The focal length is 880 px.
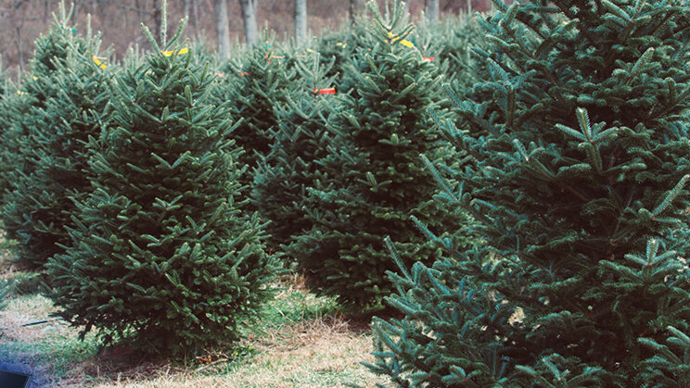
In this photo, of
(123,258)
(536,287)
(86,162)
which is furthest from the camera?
(86,162)

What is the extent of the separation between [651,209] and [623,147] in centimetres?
26

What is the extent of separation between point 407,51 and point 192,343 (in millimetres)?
3164

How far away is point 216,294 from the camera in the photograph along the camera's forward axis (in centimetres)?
707

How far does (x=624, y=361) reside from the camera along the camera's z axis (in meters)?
3.37

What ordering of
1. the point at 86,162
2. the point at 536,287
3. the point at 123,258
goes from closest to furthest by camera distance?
the point at 536,287 < the point at 123,258 < the point at 86,162

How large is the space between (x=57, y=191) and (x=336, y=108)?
12.0ft

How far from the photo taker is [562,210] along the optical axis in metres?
3.51

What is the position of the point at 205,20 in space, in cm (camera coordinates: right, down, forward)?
(-634, -788, 3955)

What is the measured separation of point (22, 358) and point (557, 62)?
5822 mm

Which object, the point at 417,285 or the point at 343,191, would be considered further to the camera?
the point at 343,191

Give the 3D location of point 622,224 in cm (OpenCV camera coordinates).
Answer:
(106, 12, 336)

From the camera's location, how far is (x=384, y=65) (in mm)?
7834

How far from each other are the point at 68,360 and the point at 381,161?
326cm

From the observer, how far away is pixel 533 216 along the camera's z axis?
11.7ft

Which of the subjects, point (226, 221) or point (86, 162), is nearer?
point (226, 221)

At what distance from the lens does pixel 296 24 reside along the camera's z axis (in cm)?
2261

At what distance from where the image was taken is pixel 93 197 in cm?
713

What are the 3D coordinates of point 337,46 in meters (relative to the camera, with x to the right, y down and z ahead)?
(-0.15, -2.78, 16.46)

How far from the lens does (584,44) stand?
3545 mm

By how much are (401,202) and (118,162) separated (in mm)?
2499

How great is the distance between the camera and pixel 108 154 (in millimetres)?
7071
